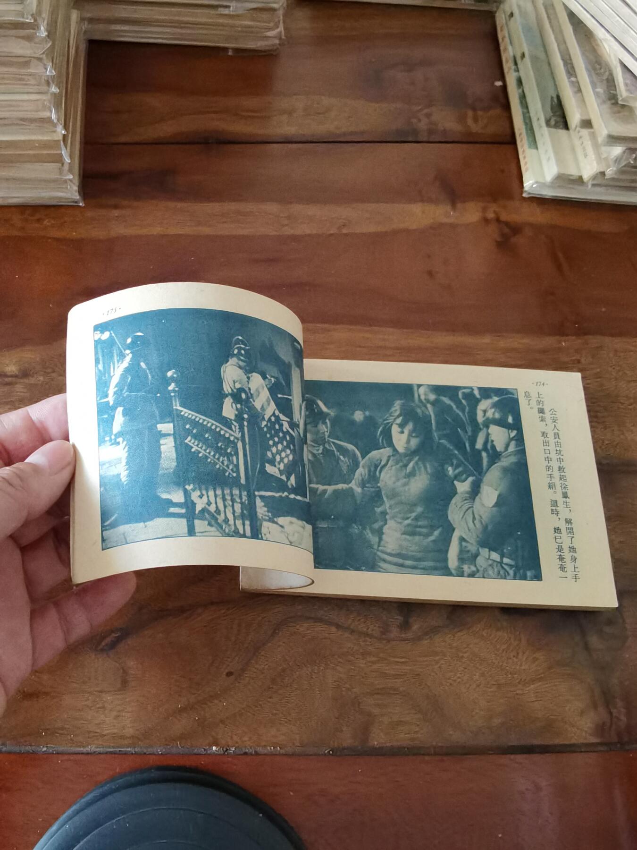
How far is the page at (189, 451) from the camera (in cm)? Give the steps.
Edge pixels: (189, 283), (189, 564)
True size ~ 9.0 cm
Size in pixels = 564 - 283 = 281 px
Focal length ~ 660 px
Distance from the camera = focal length * true size / size in pixels = 660 * 9.0 / 281 = 21.1 cm
